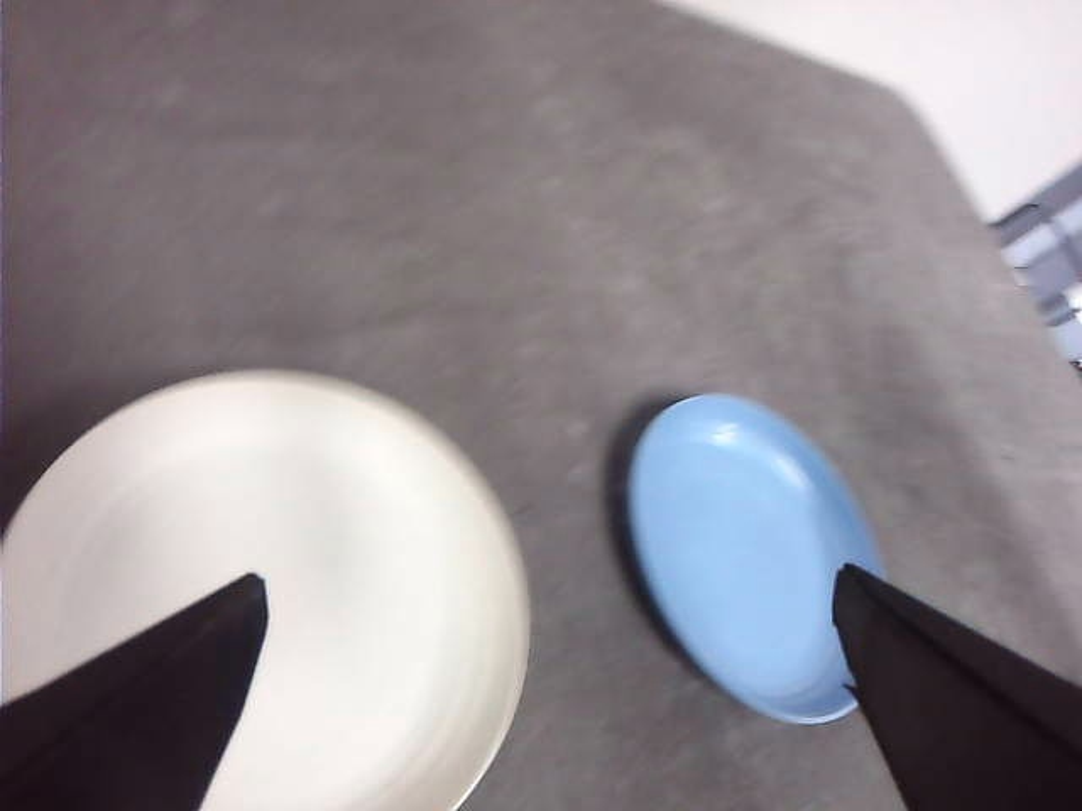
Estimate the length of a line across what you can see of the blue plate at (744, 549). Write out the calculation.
Actual span: about 19.8 cm
Opposite edges: (668, 408), (846, 715)
Span in pixels = sqrt((846 - 668)^2 + (715 - 408)^2) = 355 px
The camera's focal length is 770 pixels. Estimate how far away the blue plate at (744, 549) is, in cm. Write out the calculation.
Depth = focal length * actual span / span in pixels = 770 * 19.8 / 355 = 42.9 cm
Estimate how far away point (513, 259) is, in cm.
49.5
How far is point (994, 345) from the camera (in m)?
0.843
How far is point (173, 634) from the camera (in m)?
0.100
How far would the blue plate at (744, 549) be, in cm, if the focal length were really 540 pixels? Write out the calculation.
Depth = focal length * actual span / span in pixels = 540 * 19.8 / 355 = 30.1 cm
